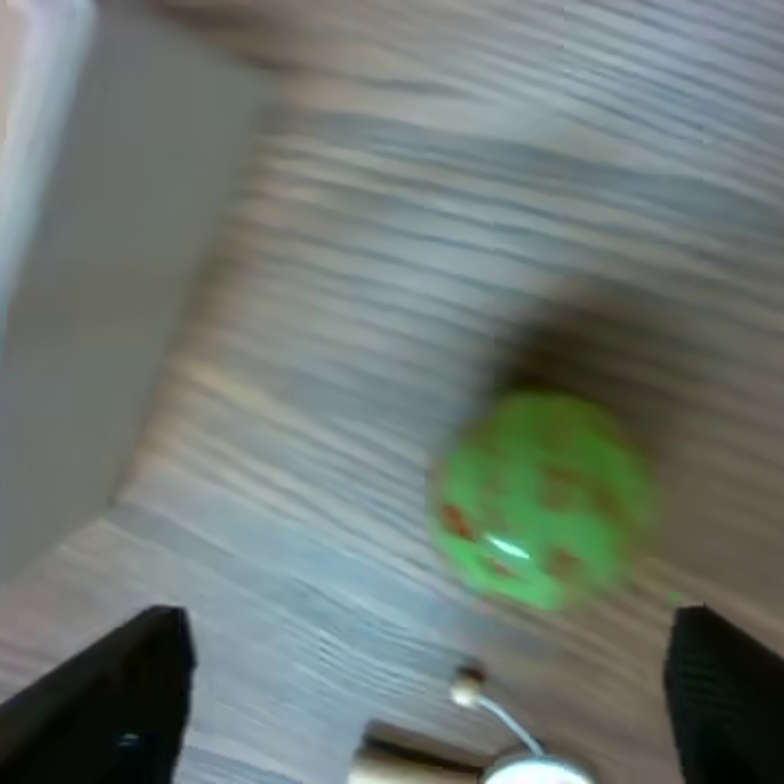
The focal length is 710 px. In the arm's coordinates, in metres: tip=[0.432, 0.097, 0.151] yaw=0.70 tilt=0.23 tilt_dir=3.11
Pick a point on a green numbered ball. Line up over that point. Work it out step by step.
Green numbered ball: at (547, 504)
Going straight down, the gripper lands at: (490, 404)
Error right in the picture ~ 0.017 m
Error up in the picture ~ -0.020 m
Picture right, in the arm's axes = (cos(yaw), sin(yaw)) = (cos(0.70), sin(0.70)) = (0.765, 0.644)
Picture up, in the arm's axes = (-sin(yaw), cos(yaw)) = (-0.644, 0.765)
Move = error right * picture right + error up * picture up = 0.017 * (0.765, 0.644) + (-0.020) * (-0.644, 0.765) = (0.026, -0.004) m
New position = tip + move = (0.432, 0.097) + (0.026, -0.004) = (0.458, 0.093) m
Distance to move = sqrt(0.026**2 + (-0.004)**2) = 0.026 m
Already lined up (within 0.02 m)? 0.026 >= 0.02, so no
